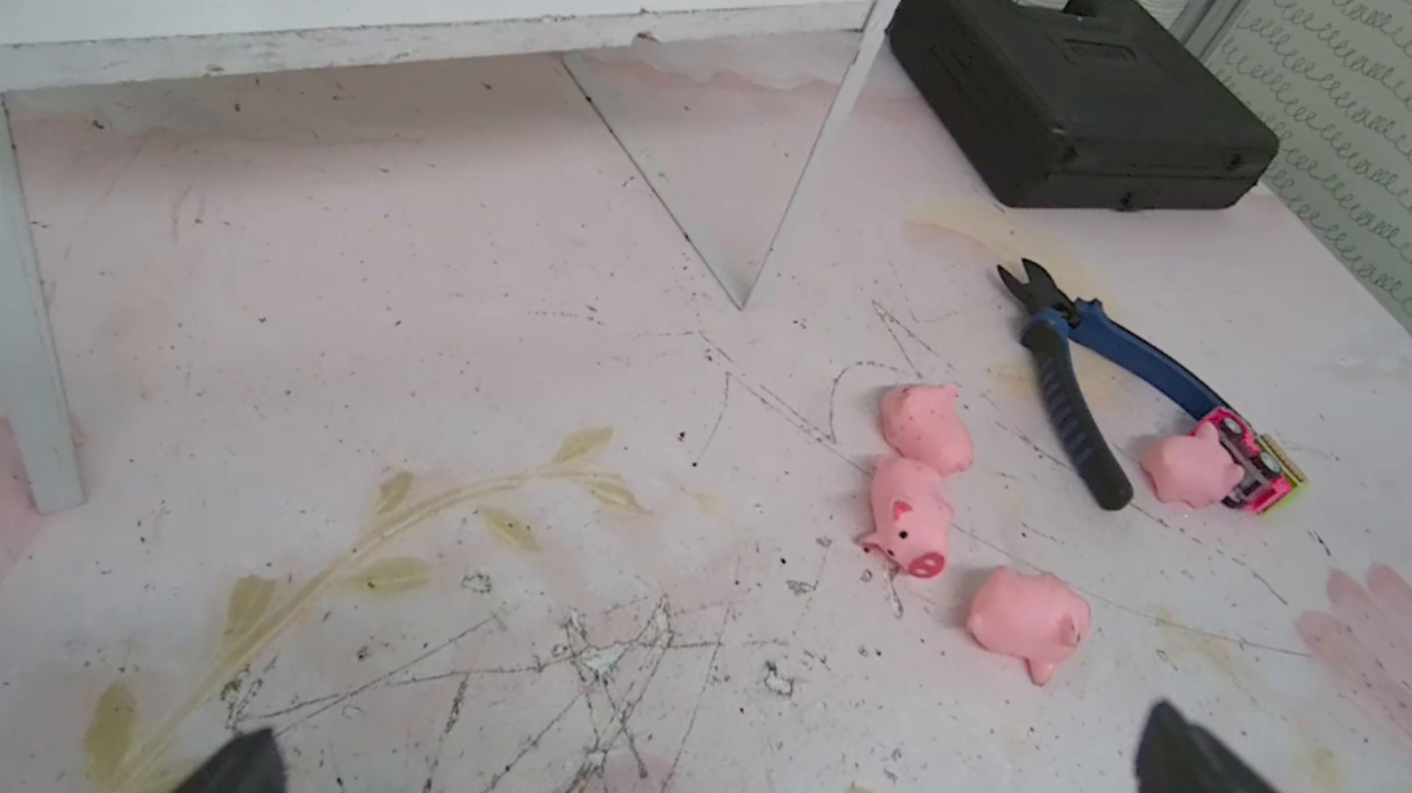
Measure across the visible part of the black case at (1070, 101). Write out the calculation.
Actual span: about 26.0 cm
Edge pixels: (911, 78), (1273, 132)
Apparent span = sqrt((1273 - 911)^2 + (132 - 78)^2) = 366 px
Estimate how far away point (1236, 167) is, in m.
0.634
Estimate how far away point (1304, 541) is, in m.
0.460
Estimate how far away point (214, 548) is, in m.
0.295
